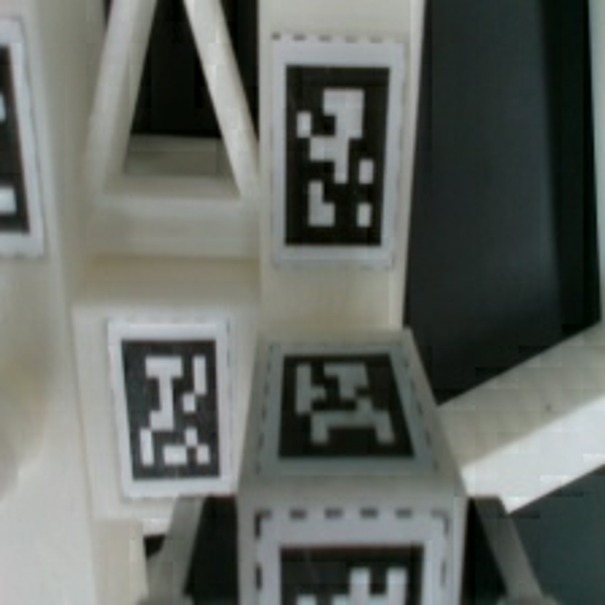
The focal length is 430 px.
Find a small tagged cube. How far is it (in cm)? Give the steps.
Location: (171, 390)
Edges: (117, 410), (231, 404)
Apparent span = sqrt((231 - 117)^2 + (410 - 404)^2) = 114 px
Physical span: about 2.7 cm
Distance = focal length * physical span / apparent span = 430 * 2.7 / 114 = 10.2 cm
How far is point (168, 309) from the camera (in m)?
0.10
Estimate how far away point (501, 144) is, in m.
0.18
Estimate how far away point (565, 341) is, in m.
0.20
